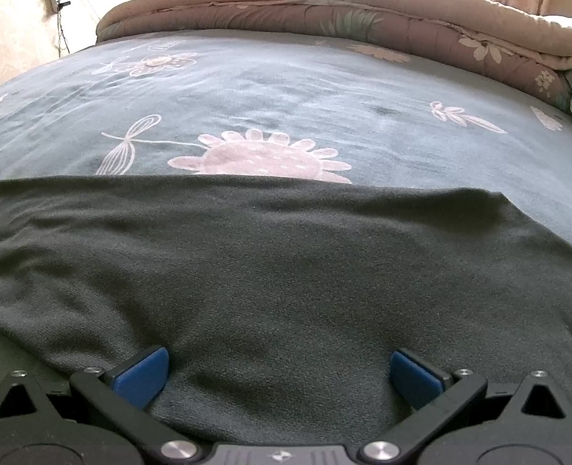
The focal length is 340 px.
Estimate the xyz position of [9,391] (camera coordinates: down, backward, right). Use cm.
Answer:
(3.9, -6.1, -7.3)

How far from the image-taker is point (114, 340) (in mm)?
140

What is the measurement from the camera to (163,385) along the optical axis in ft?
0.41

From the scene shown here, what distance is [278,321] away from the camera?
0.15 meters

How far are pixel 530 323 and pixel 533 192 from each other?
7.36 inches

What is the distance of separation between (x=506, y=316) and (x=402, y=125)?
10.40 inches

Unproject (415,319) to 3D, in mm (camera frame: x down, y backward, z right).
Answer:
(41, -156, 64)

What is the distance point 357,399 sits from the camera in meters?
0.13

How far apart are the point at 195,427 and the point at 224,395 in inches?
0.73

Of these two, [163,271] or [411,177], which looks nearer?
[163,271]

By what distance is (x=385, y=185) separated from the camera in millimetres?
261

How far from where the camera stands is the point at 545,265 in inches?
7.33

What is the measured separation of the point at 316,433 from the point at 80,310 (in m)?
0.13

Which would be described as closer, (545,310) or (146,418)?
(146,418)

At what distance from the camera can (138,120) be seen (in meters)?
0.35

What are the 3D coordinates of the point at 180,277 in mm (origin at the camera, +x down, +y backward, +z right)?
(22, -168, -53)

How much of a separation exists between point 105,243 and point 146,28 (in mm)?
1212

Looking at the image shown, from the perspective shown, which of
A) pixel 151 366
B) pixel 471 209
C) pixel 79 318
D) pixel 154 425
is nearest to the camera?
pixel 154 425

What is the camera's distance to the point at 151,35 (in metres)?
0.92

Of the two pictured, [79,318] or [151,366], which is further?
[79,318]

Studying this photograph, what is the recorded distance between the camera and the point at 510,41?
654 mm

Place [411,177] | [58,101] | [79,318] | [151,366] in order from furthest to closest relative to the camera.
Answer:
[58,101] → [411,177] → [79,318] → [151,366]

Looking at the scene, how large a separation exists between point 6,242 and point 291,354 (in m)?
0.22
